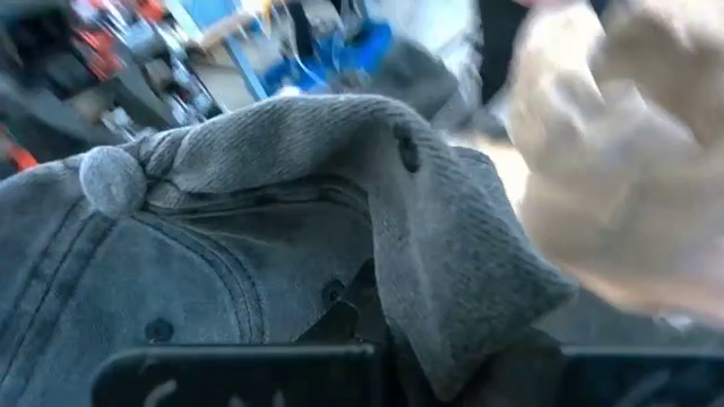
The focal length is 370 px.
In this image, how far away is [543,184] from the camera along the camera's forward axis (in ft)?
0.991

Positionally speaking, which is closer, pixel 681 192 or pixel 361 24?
pixel 681 192

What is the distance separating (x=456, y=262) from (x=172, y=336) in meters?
0.107

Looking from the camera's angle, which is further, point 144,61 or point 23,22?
point 144,61

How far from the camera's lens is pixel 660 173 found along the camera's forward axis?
0.233 m

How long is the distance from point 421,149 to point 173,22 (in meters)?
2.437

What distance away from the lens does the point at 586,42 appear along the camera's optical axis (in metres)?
0.242

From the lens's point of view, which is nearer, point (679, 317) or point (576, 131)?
point (576, 131)

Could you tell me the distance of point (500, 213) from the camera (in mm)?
64

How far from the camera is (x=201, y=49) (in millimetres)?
2076

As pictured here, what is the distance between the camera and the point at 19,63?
0.870 feet

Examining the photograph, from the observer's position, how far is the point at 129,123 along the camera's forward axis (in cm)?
31.2

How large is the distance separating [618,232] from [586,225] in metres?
0.023

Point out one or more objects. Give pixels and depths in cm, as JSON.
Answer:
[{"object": "top button", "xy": [111, 179], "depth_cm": 10.4}]

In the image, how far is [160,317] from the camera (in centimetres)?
12.3

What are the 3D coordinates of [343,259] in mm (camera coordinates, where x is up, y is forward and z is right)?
(-17, 119, -7)

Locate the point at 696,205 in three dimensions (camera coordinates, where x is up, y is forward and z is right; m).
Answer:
(0.000, 0.245, 0.224)

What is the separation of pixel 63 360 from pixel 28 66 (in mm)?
259
